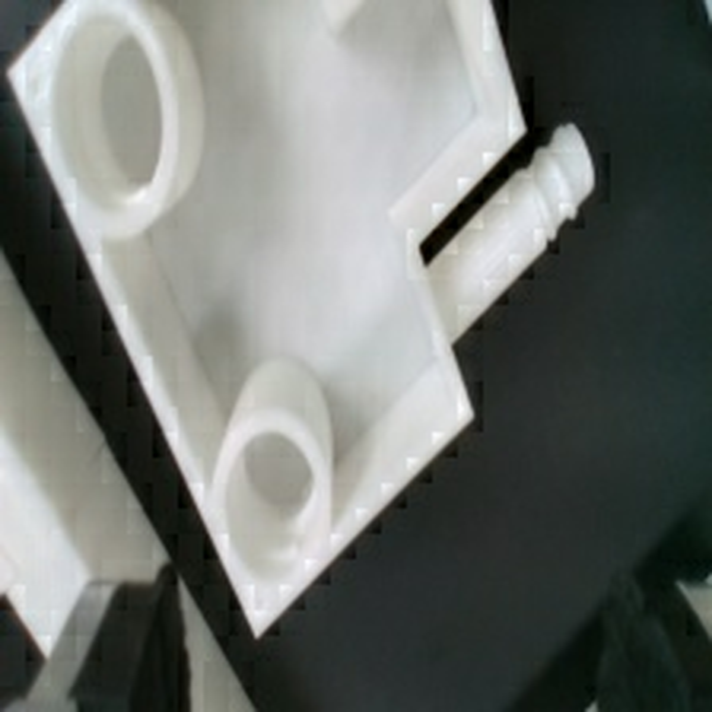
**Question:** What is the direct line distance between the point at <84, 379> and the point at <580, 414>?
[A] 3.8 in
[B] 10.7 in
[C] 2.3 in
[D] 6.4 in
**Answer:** [D]

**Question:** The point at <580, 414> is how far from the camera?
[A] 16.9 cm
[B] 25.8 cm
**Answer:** [A]

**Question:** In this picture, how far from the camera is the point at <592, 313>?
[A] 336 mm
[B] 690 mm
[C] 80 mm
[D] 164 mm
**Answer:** [D]

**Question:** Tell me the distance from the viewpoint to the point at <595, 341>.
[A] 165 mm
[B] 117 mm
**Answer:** [A]

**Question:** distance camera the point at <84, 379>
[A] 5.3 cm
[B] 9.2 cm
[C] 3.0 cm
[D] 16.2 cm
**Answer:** [D]

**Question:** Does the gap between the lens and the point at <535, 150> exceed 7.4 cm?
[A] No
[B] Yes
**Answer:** [B]

